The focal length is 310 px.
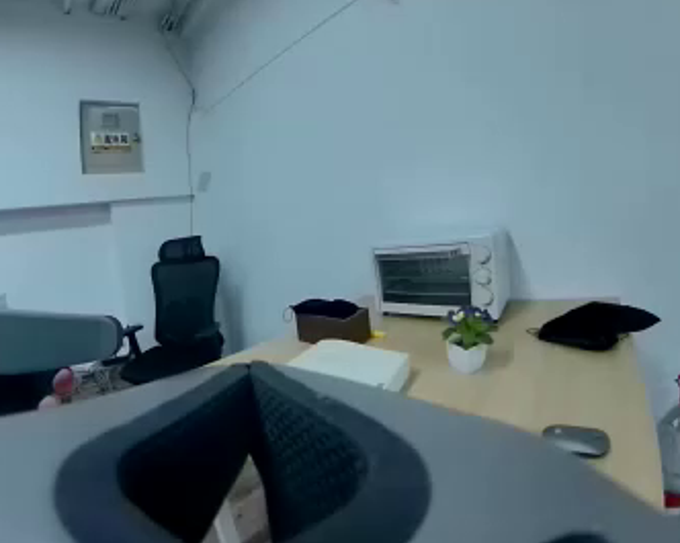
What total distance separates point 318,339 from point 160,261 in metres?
1.509

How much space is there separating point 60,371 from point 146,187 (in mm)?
2256

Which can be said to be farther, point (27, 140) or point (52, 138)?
point (52, 138)

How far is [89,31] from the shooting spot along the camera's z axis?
54.33 inches

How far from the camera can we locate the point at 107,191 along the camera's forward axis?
1.660 m

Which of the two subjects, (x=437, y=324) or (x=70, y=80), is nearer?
(x=437, y=324)

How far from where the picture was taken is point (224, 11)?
5.441 feet

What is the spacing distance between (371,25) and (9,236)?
2404 mm

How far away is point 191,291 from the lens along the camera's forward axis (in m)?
1.877

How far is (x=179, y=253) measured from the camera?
1918mm

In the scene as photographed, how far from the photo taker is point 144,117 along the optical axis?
6.023 feet

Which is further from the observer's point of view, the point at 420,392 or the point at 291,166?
the point at 291,166

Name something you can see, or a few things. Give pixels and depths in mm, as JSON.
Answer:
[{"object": "folder", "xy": [353, 363], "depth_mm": 700}]

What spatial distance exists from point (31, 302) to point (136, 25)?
238.4 centimetres

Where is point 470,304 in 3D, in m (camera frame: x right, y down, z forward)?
(0.402, 0.106, 0.985)

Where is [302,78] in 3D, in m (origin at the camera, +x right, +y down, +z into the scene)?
(-0.158, -1.027, 1.459)

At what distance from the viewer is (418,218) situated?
1.299 meters

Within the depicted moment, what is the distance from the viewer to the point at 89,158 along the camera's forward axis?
1.542 meters
